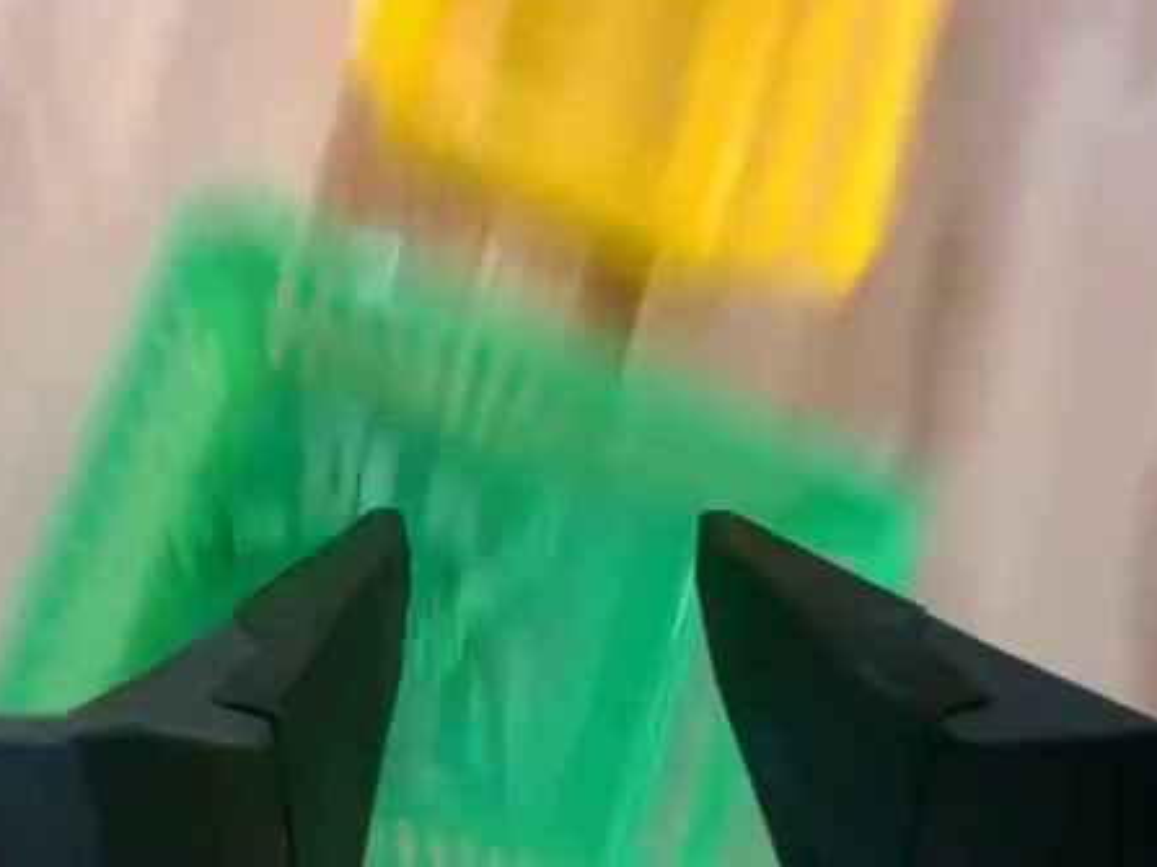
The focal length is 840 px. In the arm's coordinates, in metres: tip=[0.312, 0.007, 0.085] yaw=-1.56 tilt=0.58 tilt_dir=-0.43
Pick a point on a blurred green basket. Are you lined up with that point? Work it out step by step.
Blurred green basket: at (428, 454)
Where the gripper would land: (424, 552)
Error right in the picture ≈ 0.000 m
Error up in the picture ≈ 0.024 m
Picture right, in the arm's axes = (cos(yaw), sin(yaw)) = (cos(-1.56), sin(-1.56)) = (0.011, -1.000)
Picture up, in the arm's axes = (-sin(yaw), cos(yaw)) = (1.000, 0.011)
Move = error right * picture right + error up * picture up = 0.000 * (0.011, -1.000) + 0.024 * (1.000, 0.011) = (0.024, 0.000) m
New position = tip + move = (0.312, 0.007) + (0.024, 0.000) = (0.336, 0.007) m
Length of the move = sqrt(0.024^2 + 0.000^2) = 0.024 m
Lined up (within 0.02 m)? 0.024 >= 0.02, so no
